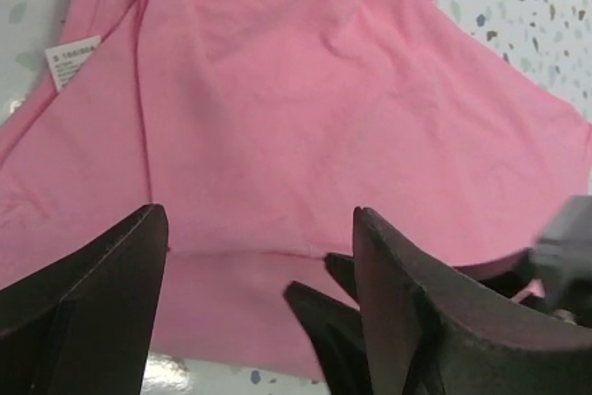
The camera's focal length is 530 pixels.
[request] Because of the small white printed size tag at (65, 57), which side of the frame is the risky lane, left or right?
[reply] left
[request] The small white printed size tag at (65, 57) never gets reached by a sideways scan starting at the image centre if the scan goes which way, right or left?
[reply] right
